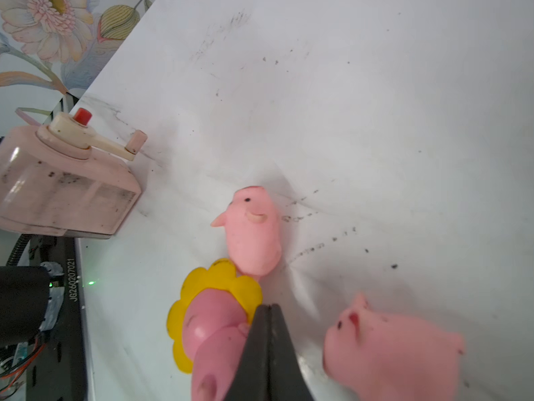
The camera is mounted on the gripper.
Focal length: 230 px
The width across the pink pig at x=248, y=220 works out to 32 mm.
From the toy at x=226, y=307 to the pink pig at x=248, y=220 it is 40 mm.
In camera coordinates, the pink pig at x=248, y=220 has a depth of 119 mm.
